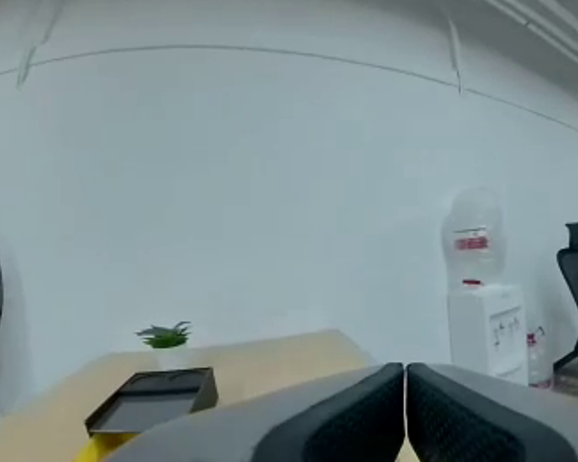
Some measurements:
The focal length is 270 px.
depth to the spot at 577,178	4.6 ft
the spot at 230,47 vs the spot at 482,212 farther	the spot at 230,47
the spot at 497,127 observed depth	4.5 ft
the spot at 244,249 distance from lens	3.8 ft
the spot at 408,223 depth value	4.0 ft
the spot at 523,356 z-depth	2.9 ft
